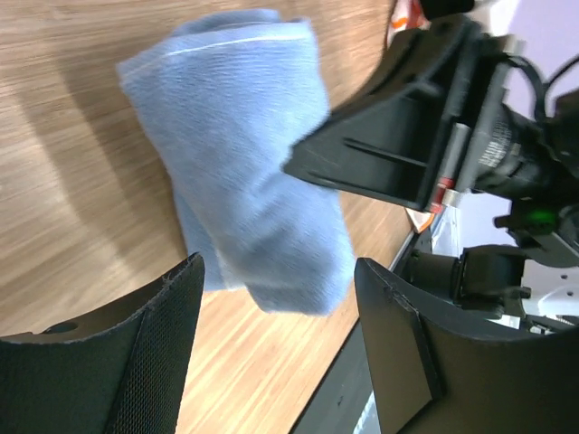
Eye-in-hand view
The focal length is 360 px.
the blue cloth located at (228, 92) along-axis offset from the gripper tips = 0.044 m.
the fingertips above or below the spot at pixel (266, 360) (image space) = Above.
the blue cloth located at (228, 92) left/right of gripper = Left.
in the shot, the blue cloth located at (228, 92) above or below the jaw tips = Above.
